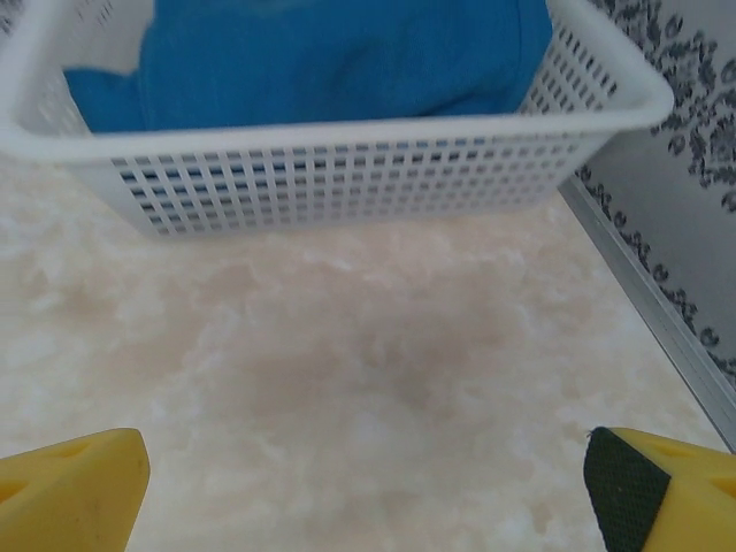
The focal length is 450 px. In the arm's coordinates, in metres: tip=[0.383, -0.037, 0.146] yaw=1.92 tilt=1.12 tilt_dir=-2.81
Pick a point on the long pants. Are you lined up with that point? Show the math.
Long pants: pixel (335, 59)
Going straight down, the gripper lands at: (354, 550)
Error right in the image ≈ -0.017 m
Error up in the image ≈ 0.223 m
Image right, in the arm's axes = (cos(yaw), sin(yaw)) = (cos(1.92), sin(1.92)) = (-0.342, 0.940)
Image up, in the arm's axes = (-sin(yaw), cos(yaw)) = (-0.940, -0.342)
Move = error right * image right + error up * image up = -0.017 * (-0.342, 0.940) + 0.223 * (-0.940, -0.342) = (-0.204, -0.092) m
Target = tip + move = (0.383, -0.037) + (-0.204, -0.092) = (0.179, -0.129) m
Length of the move = sqrt((-0.204)^2 + (-0.092)^2) = 0.224 m
Lined up (within 0.02 m)? 0.224 >= 0.02, so no
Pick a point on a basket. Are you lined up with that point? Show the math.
Basket: pixel (346, 173)
Going straight down, the gripper lands at: (354, 550)
Error right in the image ≈ -0.008 m
Error up in the image ≈ 0.170 m
Image right, in the arm's axes = (cos(yaw), sin(yaw)) = (cos(1.92), sin(1.92)) = (-0.342, 0.940)
Image up, in the arm's axes = (-sin(yaw), cos(yaw)) = (-0.940, -0.342)
Move = error right * image right + error up * image up = -0.008 * (-0.342, 0.940) + 0.170 * (-0.940, -0.342) = (-0.157, -0.066) m
Target = tip + move = (0.383, -0.037) + (-0.157, -0.066) = (0.226, -0.103) m
Length of the move = sqrt((-0.157)^2 + (-0.066)^2) = 0.170 m
Lined up (within 0.02 m)? 0.170 >= 0.02, so no
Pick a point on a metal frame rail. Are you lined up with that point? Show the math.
Metal frame rail: pixel (650, 312)
Going straight down, the gripper lands at: (354, 550)
Error right in the image ≈ 0.203 m
Error up in the image ≈ 0.144 m
Image right, in the arm's axes = (cos(yaw), sin(yaw)) = (cos(1.92), sin(1.92)) = (-0.342, 0.940)
Image up, in the arm's axes = (-sin(yaw), cos(yaw)) = (-0.940, -0.342)
Move = error right * image right + error up * image up = 0.203 * (-0.342, 0.940) + 0.144 * (-0.940, -0.342) = (-0.205, 0.142) m
Target = tip + move = (0.383, -0.037) + (-0.205, 0.142) = (0.178, 0.105) m
Length of the move = sqrt((-0.205)^2 + 0.142^2) = 0.249 m
Lined up (within 0.02 m)? 0.249 >= 0.02, so no
